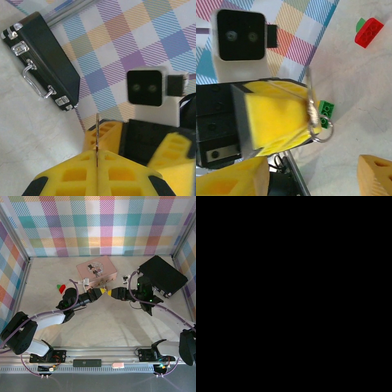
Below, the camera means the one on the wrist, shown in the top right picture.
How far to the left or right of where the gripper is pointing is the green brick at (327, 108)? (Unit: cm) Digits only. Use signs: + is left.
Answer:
-4.1
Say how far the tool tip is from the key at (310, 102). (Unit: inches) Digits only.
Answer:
1.3
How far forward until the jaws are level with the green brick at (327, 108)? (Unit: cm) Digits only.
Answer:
34.7
